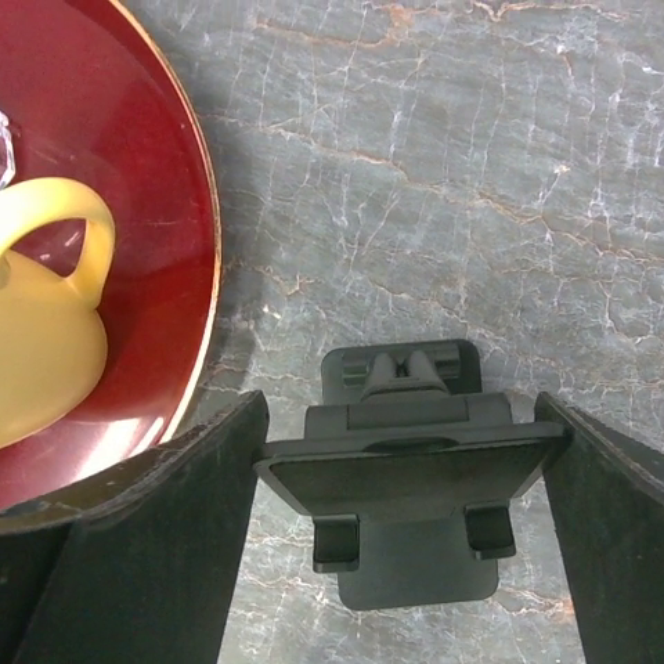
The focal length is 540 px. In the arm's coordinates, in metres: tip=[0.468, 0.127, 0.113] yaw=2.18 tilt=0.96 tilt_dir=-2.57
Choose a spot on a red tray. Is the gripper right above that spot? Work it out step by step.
Red tray: pixel (97, 107)
Spot straight below the gripper: (400, 408)
Gap right in the picture ≈ -0.133 m
Gap up in the picture ≈ 0.133 m
Picture right, in the arm's axes = (cos(yaw), sin(yaw)) = (cos(2.18), sin(2.18)) = (-0.572, 0.820)
Picture up, in the arm's axes = (-sin(yaw), cos(yaw)) = (-0.820, -0.572)
Move = gap right * picture right + gap up * picture up = -0.133 * (-0.572, 0.820) + 0.133 * (-0.820, -0.572) = (-0.033, -0.185) m
New position = tip + move = (0.468, 0.127) + (-0.033, -0.185) = (0.435, -0.058) m
Length of the move = sqrt((-0.033)^2 + (-0.185)^2) = 0.188 m
Lined up (within 0.02 m)? 0.188 >= 0.02, so no
